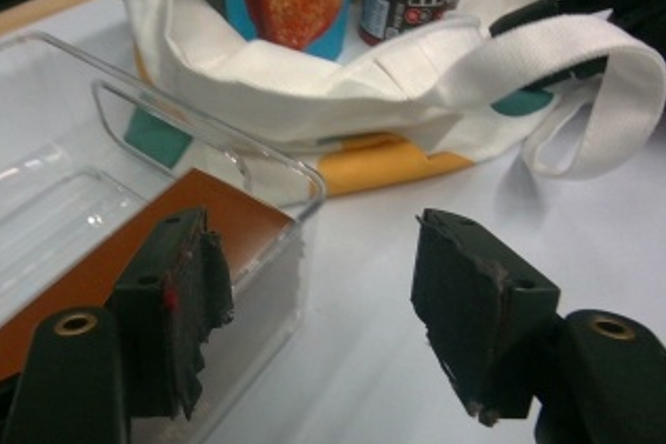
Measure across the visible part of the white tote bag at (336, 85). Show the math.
True size: about 20.1 cm
Endpoints: (157, 85), (664, 85)
Apparent size = 664 - 157 = 507 px
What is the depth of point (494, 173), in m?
0.253
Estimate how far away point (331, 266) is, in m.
0.213
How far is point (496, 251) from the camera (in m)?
0.077
